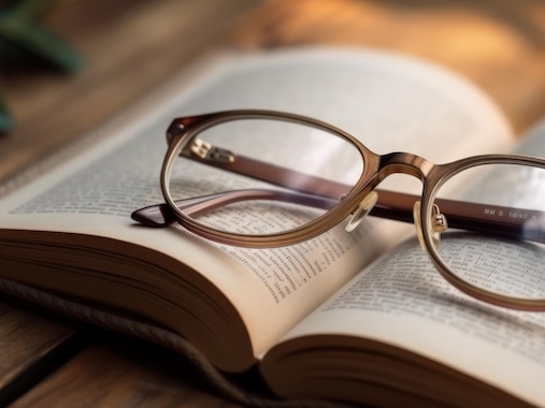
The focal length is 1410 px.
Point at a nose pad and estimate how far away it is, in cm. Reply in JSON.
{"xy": [435, 226], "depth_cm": 37.3}
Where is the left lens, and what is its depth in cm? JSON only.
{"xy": [529, 231], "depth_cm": 37.3}
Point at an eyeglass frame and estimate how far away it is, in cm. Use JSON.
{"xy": [390, 204], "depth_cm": 39.2}
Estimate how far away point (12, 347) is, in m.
0.380
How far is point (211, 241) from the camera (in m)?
0.371
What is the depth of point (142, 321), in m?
0.377
